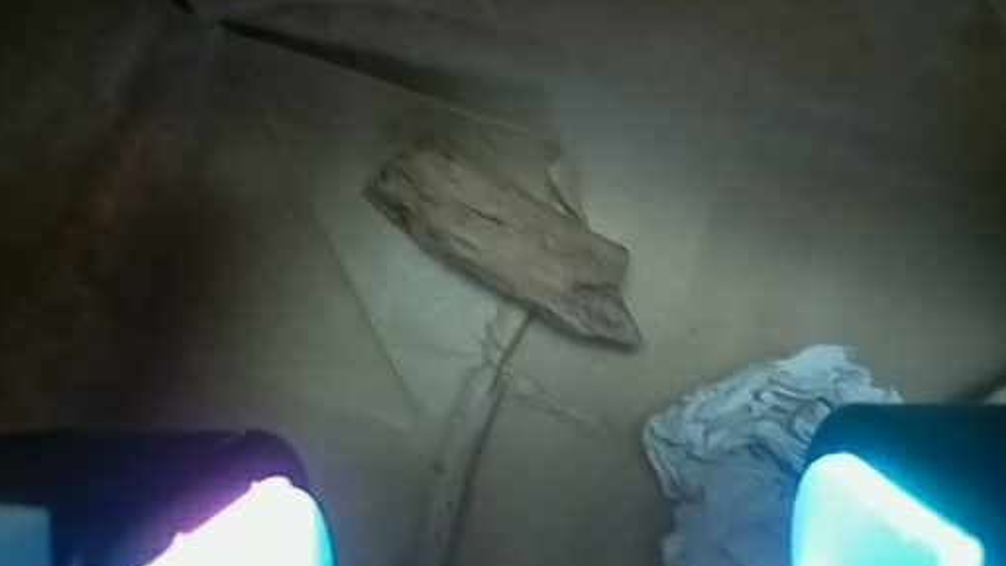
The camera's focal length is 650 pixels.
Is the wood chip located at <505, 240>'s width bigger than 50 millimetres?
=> No.
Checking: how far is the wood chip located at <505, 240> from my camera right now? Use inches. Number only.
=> 5.8
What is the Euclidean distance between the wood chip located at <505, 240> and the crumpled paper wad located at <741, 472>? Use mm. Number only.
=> 68
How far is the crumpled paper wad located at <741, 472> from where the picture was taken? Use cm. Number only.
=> 12.2
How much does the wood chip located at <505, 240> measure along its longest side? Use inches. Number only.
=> 2.5
